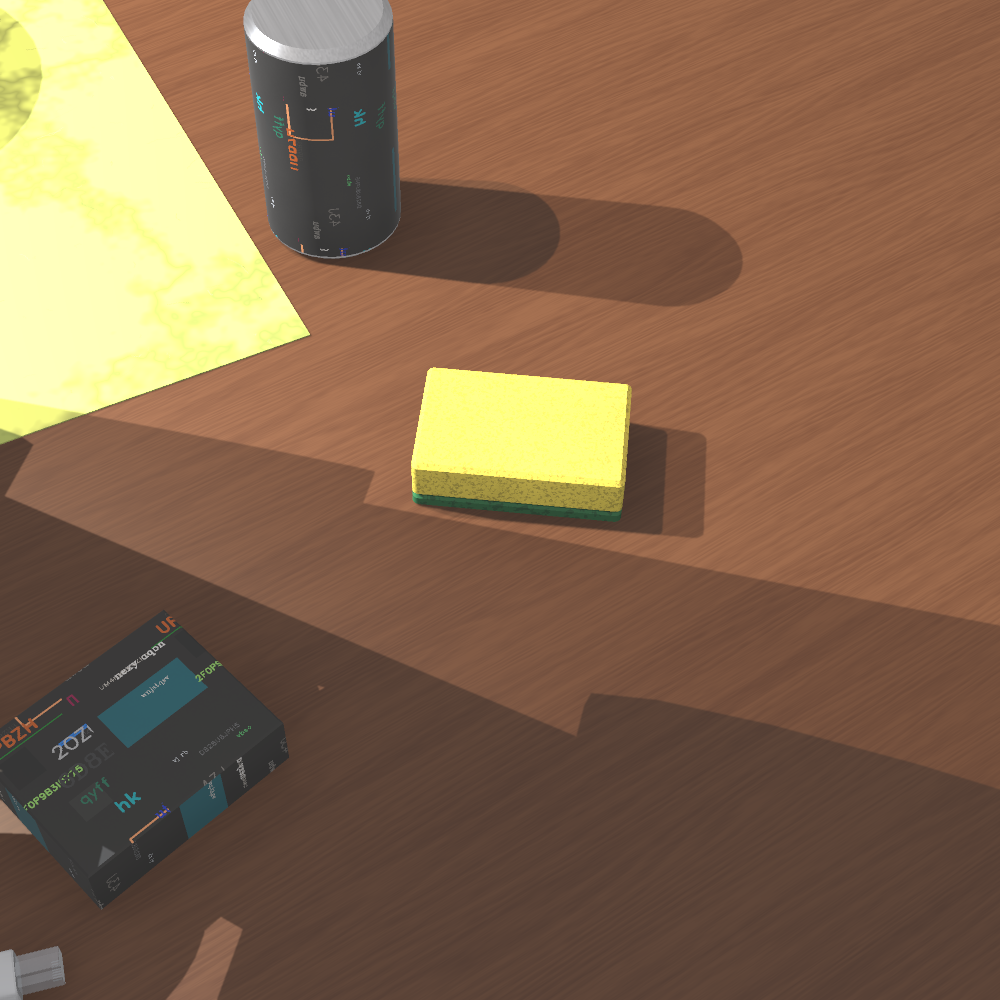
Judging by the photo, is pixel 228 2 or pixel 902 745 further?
pixel 228 2

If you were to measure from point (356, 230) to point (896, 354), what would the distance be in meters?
0.262

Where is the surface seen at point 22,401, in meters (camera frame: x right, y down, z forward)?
(-0.215, -0.044, 0.736)

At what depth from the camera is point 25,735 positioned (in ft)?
1.965

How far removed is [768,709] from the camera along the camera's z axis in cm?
64.2

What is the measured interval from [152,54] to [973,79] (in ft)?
1.476

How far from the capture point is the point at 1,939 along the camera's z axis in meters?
0.579

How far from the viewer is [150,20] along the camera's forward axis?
0.915 metres

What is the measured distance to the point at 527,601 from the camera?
2.207ft

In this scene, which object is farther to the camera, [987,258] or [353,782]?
[987,258]

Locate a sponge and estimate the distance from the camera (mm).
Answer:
[522, 444], 691 mm

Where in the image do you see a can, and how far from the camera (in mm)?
(326,121), 727 mm

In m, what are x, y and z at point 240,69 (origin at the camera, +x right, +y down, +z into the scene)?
(-0.141, -0.234, 0.889)

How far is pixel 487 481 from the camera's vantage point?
68.5 cm

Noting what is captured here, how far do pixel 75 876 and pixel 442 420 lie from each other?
240 millimetres

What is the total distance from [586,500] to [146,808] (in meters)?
0.223

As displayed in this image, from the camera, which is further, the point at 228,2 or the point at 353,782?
the point at 228,2

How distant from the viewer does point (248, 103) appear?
871 mm

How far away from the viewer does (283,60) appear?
2.312 feet
